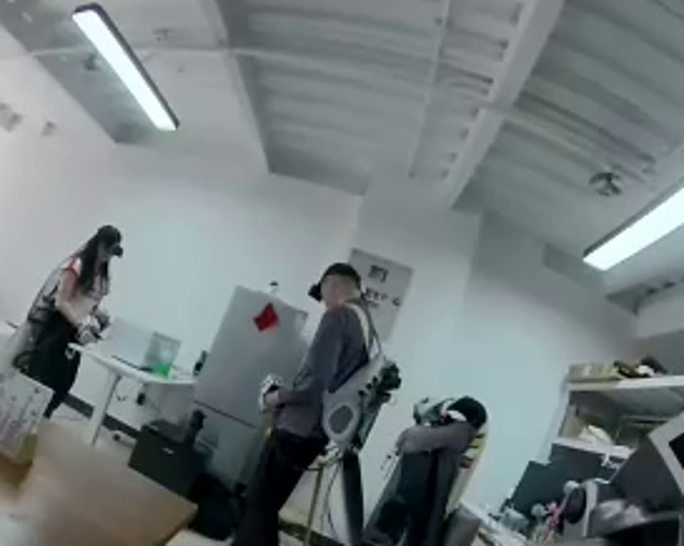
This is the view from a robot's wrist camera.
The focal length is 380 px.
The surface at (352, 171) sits 363 cm from the camera.
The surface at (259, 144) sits 318 cm from the camera.
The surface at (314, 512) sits 239 cm from the camera.
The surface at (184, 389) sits 245 cm from the camera.
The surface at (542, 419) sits 305 cm from the camera.
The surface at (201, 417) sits 199 cm from the camera.
